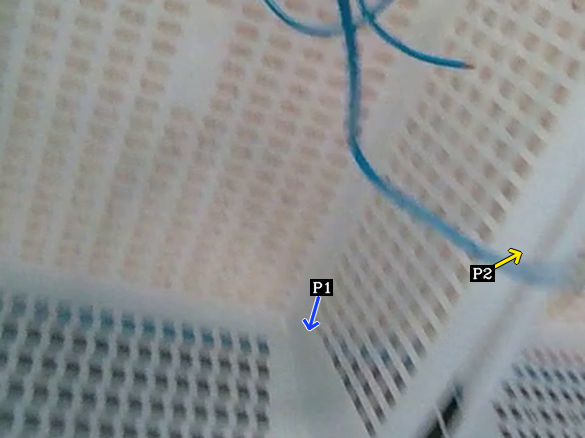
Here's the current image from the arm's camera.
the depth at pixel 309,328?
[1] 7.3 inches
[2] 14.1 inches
[2] 14.1 inches

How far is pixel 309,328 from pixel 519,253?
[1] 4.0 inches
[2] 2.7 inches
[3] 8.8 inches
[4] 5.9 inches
[4] 5.9 inches

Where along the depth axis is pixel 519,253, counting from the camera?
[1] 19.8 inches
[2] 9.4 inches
[2] 9.4 inches

